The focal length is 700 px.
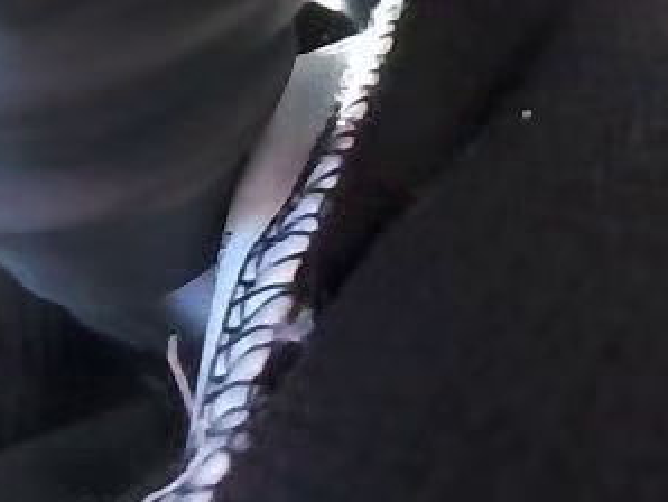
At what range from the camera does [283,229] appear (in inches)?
2.88

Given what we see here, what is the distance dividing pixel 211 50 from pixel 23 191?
2.2 cm

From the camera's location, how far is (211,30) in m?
0.062

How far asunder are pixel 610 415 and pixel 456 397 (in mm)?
12

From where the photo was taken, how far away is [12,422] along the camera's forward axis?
0.311ft

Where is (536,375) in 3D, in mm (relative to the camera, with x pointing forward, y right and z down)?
(50, 15, 9)

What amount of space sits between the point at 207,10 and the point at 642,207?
3.9cm

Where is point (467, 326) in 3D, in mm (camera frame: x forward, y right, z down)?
(52, 10, 6)

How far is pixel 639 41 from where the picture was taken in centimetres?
6.0

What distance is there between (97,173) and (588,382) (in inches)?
1.88

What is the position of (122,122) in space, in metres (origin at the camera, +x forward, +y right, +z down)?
(0.066, -0.019, -0.012)

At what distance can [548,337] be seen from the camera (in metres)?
0.051

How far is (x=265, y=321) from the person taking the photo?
0.069 meters

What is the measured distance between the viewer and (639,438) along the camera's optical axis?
50 mm

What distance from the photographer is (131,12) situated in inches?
2.27

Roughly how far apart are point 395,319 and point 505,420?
0.037ft

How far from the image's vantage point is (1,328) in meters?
0.098

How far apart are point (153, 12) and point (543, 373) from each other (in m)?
0.042
